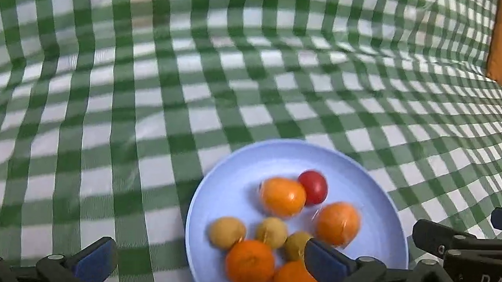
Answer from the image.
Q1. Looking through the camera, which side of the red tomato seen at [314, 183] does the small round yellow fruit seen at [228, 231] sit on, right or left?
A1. left

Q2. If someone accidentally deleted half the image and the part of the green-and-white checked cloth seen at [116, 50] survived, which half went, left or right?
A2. right

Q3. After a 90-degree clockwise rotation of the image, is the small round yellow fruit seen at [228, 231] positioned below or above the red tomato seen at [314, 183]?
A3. above

